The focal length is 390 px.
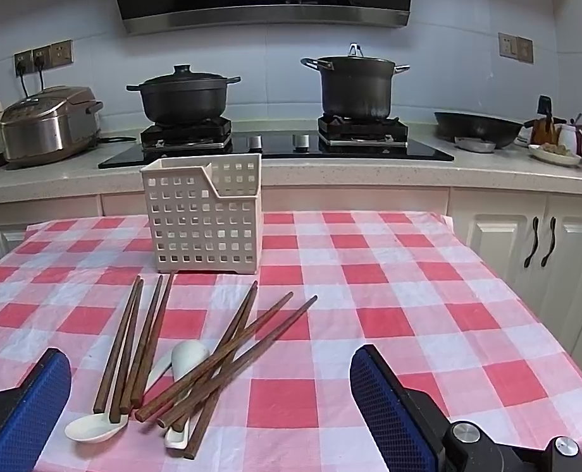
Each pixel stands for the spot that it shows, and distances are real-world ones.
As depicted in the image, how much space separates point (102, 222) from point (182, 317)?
418mm

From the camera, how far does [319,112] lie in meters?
1.276

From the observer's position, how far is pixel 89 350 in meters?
0.346

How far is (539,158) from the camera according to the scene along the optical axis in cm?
95.5

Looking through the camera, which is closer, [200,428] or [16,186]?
[200,428]

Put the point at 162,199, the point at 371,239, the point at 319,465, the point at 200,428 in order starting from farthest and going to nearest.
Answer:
the point at 371,239, the point at 162,199, the point at 200,428, the point at 319,465

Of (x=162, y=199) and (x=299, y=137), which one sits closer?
(x=162, y=199)

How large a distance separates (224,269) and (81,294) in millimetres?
195

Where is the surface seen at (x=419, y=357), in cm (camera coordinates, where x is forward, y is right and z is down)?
(35.5, 12.9, 11.4)

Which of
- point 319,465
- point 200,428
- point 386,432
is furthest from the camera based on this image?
point 200,428

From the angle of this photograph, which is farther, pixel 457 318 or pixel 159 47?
pixel 159 47

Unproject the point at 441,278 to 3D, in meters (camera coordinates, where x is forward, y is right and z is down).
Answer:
(0.507, 0.209, 0.055)

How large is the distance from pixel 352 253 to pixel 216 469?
399 millimetres

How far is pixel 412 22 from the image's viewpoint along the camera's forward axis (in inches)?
46.21

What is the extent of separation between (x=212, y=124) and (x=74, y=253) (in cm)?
49.8

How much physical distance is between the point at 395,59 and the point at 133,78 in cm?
90.0

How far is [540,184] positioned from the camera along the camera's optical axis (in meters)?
0.768

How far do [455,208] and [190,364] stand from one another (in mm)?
680

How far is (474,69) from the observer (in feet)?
4.061

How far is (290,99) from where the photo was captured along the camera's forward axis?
49.39 inches

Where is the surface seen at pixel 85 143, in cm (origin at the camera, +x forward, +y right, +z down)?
(102.2, -59.7, -28.6)

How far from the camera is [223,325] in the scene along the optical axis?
1.330ft

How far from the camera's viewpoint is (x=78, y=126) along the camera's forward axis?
0.972 meters
